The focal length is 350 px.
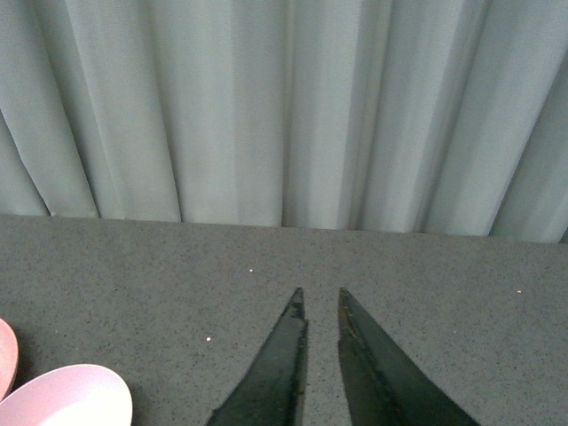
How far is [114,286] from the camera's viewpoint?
47.5cm

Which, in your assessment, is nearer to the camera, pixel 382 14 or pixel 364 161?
pixel 382 14

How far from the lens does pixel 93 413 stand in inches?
12.80

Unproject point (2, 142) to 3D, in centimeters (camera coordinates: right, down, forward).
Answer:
(-42.1, -11.2, 52.2)

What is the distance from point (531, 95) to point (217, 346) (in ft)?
1.703

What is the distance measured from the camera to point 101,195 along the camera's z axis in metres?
0.590

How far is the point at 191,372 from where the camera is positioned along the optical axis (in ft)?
1.223

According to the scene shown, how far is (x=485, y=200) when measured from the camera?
22.61 inches

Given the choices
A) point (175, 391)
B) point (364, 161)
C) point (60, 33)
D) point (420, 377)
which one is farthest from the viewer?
point (364, 161)

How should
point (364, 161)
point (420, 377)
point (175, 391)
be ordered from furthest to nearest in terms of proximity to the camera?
point (364, 161), point (175, 391), point (420, 377)

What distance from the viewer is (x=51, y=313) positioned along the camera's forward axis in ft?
1.426

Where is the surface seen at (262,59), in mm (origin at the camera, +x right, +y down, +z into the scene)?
(-29, -204, 454)

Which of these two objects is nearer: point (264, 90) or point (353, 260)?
point (264, 90)

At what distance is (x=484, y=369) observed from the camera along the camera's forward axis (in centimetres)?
38.5

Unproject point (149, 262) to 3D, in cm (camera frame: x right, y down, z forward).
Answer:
(-19.7, 6.6, 51.5)

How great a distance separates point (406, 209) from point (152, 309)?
419mm

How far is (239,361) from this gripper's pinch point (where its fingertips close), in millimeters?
320

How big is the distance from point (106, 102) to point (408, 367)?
1.683 ft

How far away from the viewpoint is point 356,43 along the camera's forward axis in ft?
1.446

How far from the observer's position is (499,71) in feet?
1.588

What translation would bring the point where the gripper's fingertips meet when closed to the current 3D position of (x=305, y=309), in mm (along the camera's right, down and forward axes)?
(19, 94, 349)

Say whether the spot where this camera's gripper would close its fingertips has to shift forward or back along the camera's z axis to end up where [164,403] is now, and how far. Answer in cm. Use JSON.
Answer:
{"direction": "forward", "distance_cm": 24.4}

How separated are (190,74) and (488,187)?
48.3cm

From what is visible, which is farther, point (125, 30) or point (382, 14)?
point (382, 14)

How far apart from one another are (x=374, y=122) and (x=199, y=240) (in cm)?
33.0

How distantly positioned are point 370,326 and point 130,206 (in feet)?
1.881

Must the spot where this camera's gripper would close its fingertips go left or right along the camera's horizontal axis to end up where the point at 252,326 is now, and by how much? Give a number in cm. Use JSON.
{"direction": "left", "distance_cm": 4.6}
